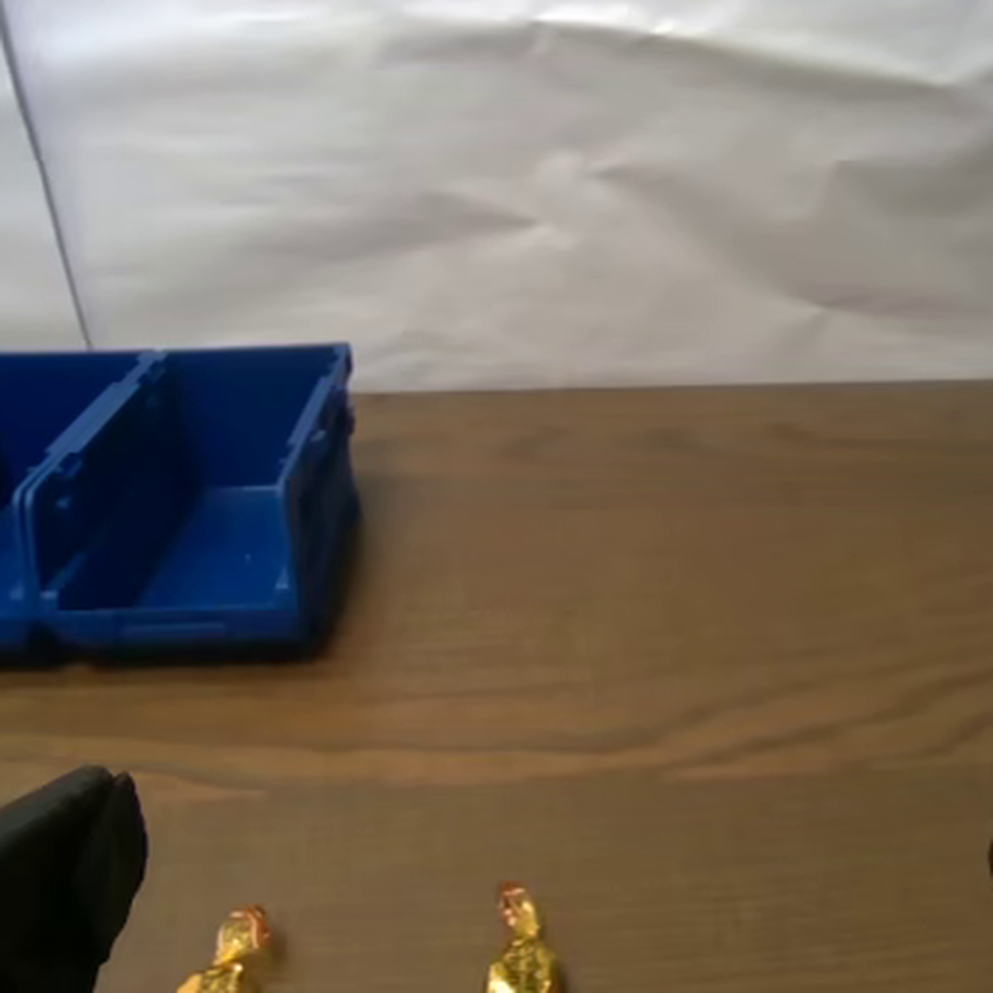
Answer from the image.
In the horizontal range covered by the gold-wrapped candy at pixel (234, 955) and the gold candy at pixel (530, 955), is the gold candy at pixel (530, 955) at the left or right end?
right
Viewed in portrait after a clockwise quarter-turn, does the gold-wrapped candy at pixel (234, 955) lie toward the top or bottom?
top
